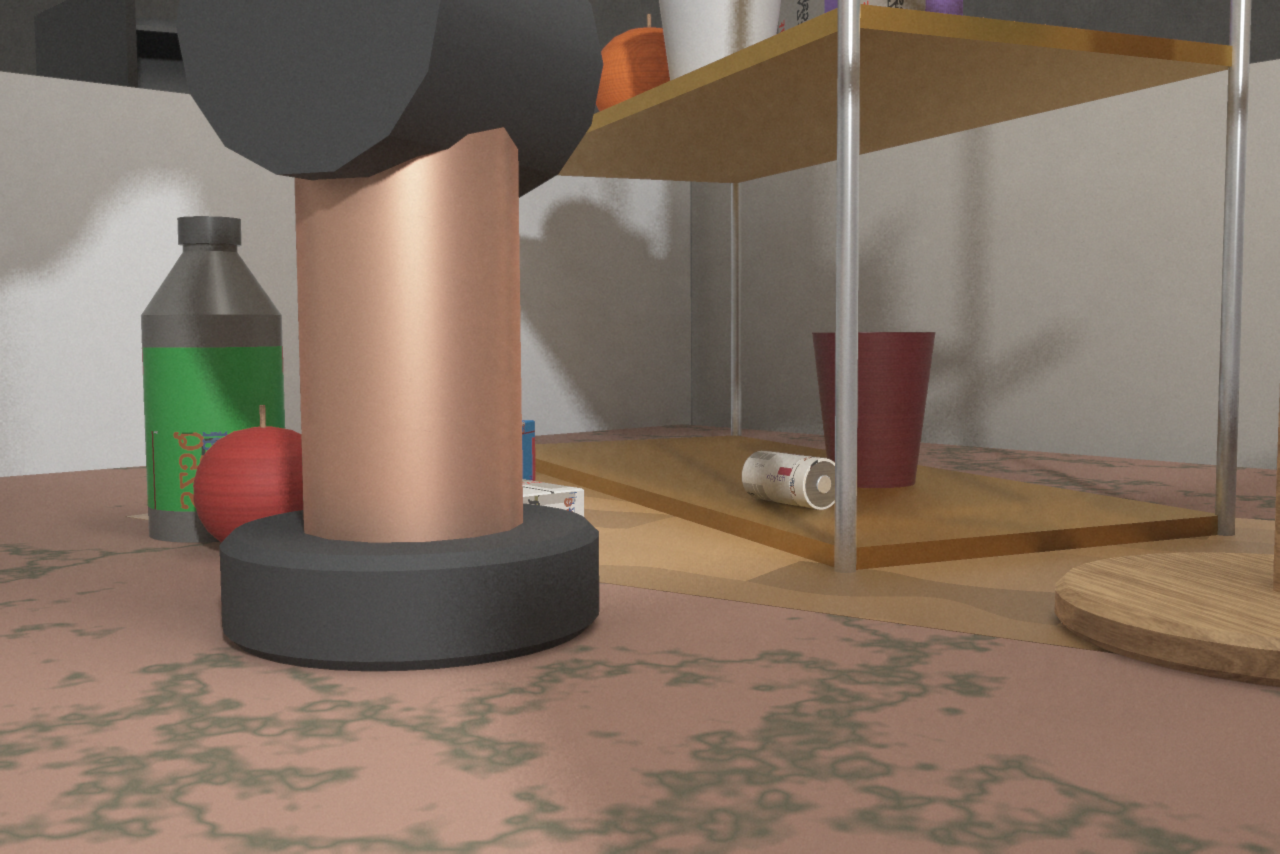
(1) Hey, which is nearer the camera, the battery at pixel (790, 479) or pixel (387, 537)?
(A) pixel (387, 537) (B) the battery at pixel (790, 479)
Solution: A
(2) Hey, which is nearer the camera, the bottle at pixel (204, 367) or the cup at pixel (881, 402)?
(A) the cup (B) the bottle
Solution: B
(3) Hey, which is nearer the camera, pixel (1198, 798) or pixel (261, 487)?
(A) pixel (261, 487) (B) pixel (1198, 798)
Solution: B
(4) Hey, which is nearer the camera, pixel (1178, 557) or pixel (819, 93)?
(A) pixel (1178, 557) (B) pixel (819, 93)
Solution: A
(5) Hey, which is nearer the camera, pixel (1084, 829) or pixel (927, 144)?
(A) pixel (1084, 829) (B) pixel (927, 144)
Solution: A
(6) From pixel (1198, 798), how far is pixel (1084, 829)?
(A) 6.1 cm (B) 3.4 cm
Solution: B
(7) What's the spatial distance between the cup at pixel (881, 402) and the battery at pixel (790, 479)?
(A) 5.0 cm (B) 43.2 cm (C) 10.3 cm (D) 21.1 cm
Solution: C
